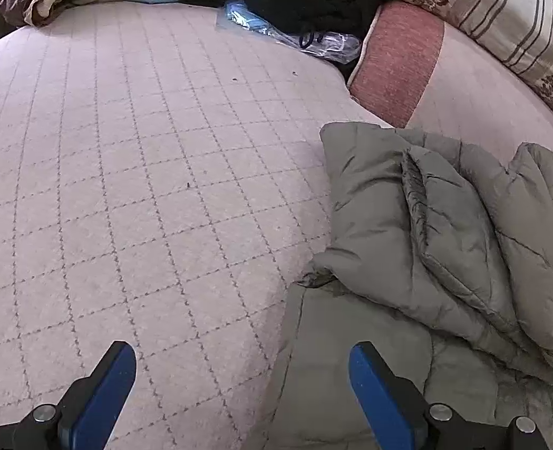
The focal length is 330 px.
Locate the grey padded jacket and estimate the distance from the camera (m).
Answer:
(446, 286), 0.195 m

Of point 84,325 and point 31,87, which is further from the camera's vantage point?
point 31,87

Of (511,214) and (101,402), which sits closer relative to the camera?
(101,402)

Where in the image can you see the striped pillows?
[525,11]

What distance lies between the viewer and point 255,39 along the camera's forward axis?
43.8cm

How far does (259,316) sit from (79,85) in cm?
29.4

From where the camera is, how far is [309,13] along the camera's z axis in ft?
1.54

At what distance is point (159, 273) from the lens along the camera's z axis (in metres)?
0.19

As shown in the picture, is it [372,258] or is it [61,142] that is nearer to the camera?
[372,258]

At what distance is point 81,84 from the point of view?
0.903 ft

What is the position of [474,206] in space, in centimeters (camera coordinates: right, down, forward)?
(15.4, -1.8, 21.8)

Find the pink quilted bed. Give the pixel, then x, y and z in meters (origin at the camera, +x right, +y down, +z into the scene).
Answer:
(98, 201), at (-0.123, -0.019, 0.202)

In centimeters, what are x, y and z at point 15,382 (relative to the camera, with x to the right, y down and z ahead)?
(-13.7, 8.0, 11.4)

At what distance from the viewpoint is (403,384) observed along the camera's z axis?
0.08 metres

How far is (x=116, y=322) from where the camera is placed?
0.16 metres

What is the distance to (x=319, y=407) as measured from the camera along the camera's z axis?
13.9 centimetres

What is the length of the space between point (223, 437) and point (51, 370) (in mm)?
100

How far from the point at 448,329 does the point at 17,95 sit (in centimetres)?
44.4

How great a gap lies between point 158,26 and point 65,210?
0.35m

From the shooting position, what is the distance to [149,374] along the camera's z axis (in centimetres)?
14.9
